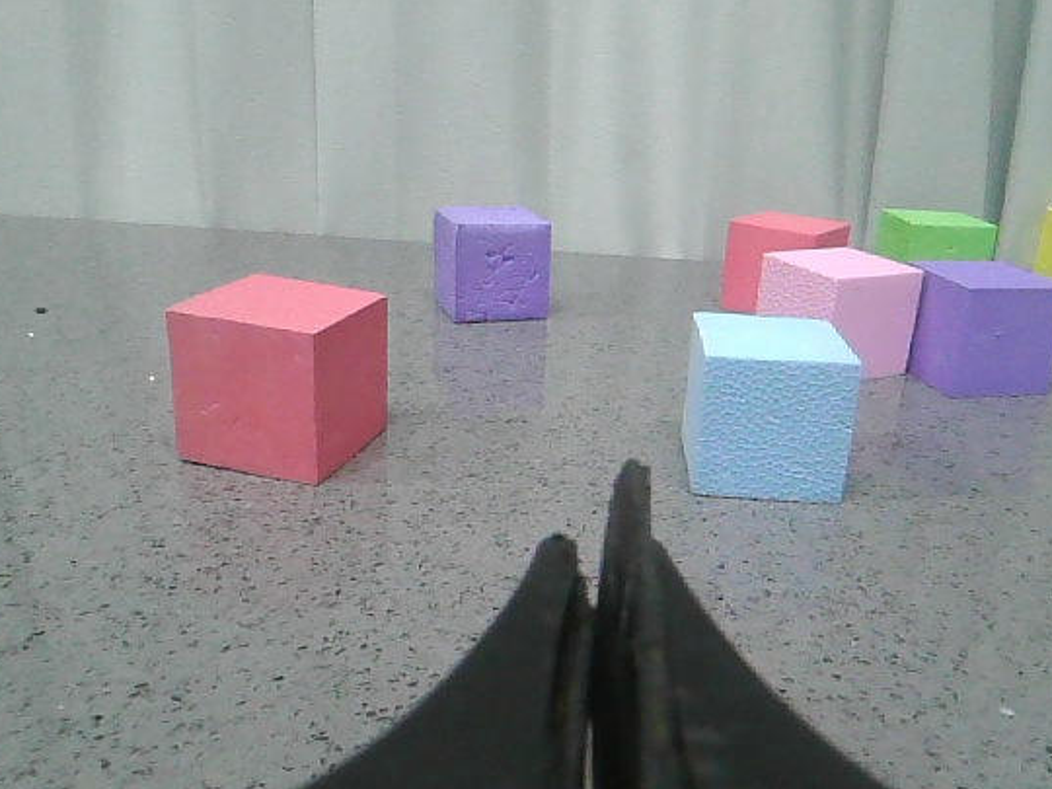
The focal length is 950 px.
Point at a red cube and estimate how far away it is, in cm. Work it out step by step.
Position in the image: (277, 375)
Endpoints: (172, 379), (388, 379)
Apparent size = 388 - 172 = 216 px
Physical size ~ 8.2 cm
Distance from the camera = focal length * physical size / apparent size = 950 * 8.2 / 216 = 36.1 cm
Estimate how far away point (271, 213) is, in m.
0.773
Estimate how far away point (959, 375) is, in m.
0.502
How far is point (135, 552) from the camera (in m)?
0.311
